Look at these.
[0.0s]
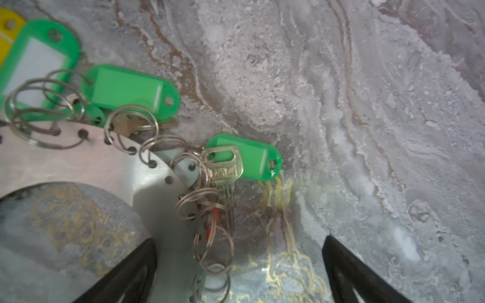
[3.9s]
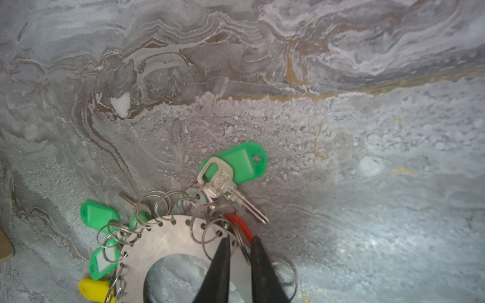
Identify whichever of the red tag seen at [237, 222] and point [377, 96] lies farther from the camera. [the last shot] the red tag seen at [237, 222]
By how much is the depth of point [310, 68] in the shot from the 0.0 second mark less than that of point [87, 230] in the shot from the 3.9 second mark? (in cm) 4.7 cm
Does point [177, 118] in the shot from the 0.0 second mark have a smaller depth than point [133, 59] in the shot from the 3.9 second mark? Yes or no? yes
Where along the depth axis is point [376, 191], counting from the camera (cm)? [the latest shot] approx. 9.0 cm
